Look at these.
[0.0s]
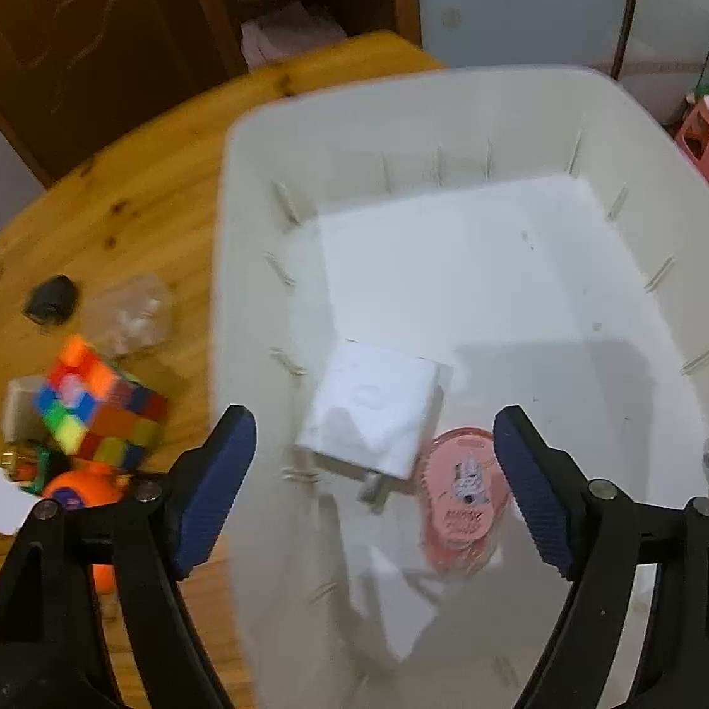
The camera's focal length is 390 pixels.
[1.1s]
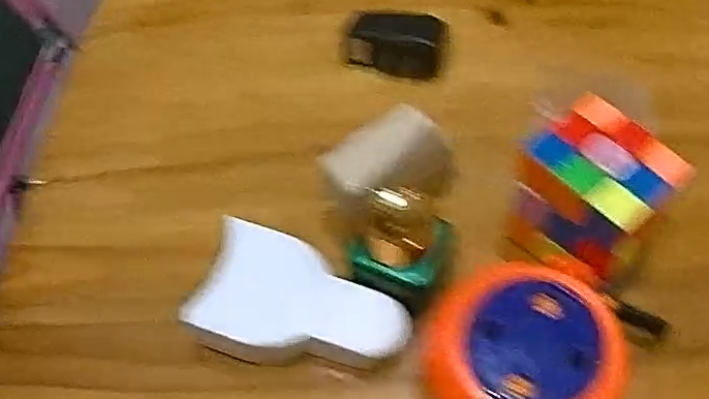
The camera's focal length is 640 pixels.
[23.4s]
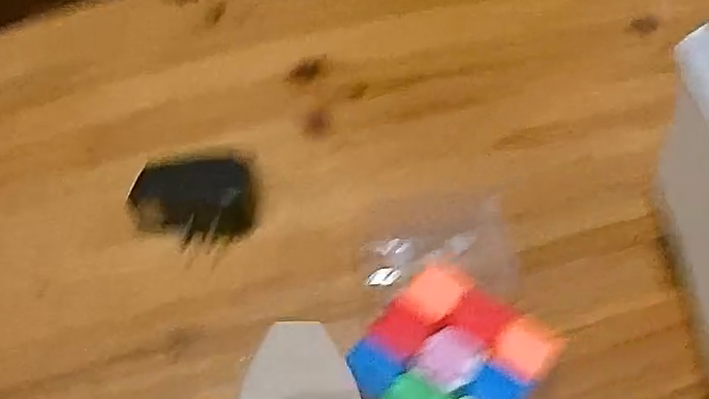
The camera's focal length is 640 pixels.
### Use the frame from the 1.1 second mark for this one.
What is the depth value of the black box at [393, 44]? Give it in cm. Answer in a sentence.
It's 34.1 centimeters away.

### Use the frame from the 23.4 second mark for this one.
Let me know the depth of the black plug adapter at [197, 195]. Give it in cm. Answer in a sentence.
It's about 29.5 centimeters away.

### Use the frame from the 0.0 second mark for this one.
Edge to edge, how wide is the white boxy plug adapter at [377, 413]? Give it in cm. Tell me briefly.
About 5.2 centimeters across.

